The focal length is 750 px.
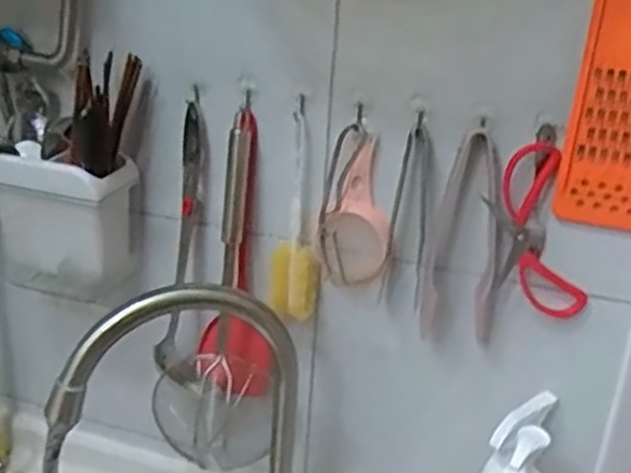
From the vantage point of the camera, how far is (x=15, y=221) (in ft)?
2.665

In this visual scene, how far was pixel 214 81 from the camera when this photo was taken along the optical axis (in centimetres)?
75.0

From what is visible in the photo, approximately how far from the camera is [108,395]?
91.5 cm

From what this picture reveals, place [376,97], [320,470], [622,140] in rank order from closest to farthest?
1. [622,140]
2. [376,97]
3. [320,470]

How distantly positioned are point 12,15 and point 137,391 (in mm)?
462

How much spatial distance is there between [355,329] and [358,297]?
3.7 cm

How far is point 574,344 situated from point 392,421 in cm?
21.5

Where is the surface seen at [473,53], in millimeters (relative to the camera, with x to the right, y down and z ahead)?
(138, -160, 657)

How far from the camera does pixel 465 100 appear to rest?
67.8 centimetres

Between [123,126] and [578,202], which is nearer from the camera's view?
[578,202]

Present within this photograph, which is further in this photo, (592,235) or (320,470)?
(320,470)

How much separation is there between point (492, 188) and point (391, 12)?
0.601 ft

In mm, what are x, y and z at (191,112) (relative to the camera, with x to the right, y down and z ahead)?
(-126, -127, 763)

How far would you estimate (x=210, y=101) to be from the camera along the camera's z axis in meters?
0.756

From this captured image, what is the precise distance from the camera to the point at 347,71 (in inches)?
27.78

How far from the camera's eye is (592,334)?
2.365 feet

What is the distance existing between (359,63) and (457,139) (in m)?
0.114

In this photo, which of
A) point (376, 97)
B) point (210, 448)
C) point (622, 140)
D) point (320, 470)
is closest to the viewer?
point (622, 140)

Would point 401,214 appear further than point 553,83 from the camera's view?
Yes

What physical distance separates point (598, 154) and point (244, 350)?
0.417 m

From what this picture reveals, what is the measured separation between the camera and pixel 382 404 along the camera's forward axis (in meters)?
0.822

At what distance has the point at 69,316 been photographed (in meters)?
0.953

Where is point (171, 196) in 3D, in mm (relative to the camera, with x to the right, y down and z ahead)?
(-164, -46, 849)
